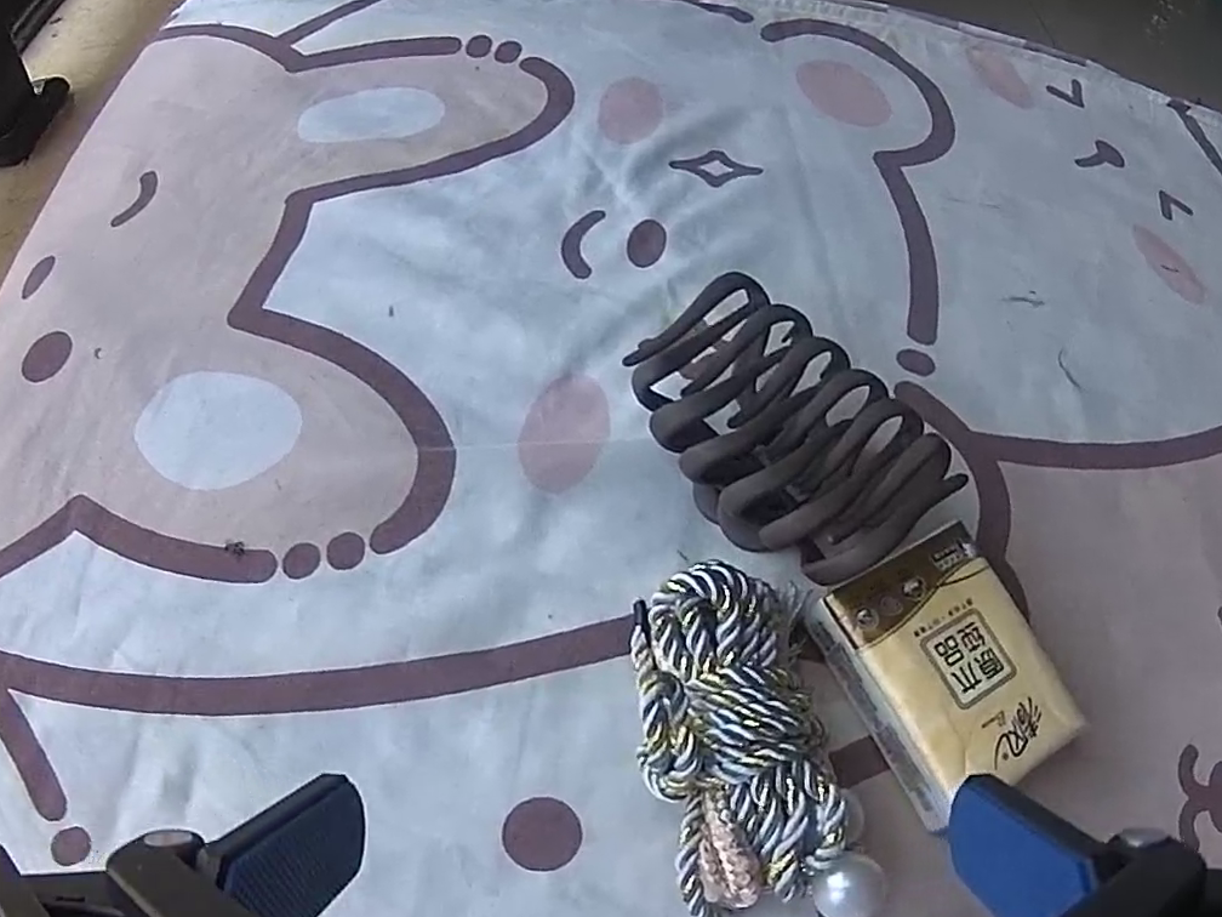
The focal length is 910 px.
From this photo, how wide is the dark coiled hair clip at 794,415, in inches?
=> My estimate is 2.6 inches.
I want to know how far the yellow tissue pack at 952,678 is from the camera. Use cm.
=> Estimated at 23.9 centimeters.
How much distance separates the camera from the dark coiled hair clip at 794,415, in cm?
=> Maybe 25.5 centimeters.
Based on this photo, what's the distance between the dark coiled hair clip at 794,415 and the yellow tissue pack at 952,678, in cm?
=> About 8.6 centimeters, straight-line.
